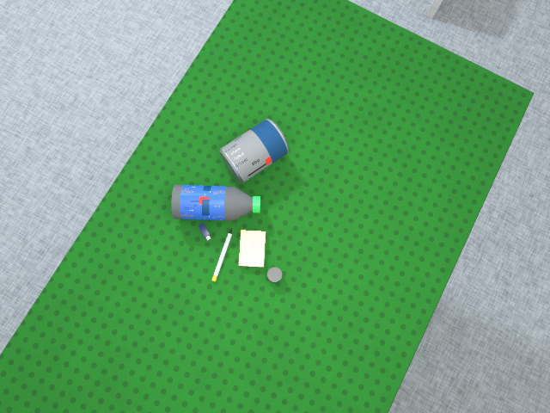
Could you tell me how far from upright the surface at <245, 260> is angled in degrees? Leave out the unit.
90
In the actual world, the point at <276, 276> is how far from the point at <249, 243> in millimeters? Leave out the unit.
78
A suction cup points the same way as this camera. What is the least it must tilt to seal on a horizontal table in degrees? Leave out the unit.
13
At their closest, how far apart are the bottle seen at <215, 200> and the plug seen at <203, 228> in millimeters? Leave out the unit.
10
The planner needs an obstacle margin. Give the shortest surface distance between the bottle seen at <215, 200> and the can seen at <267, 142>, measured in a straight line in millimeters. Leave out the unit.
11
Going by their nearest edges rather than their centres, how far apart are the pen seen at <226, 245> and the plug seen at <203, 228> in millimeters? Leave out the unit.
26
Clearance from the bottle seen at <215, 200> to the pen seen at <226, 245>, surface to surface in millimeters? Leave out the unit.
18
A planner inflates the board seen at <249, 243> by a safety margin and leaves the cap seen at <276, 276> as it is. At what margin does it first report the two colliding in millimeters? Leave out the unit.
10
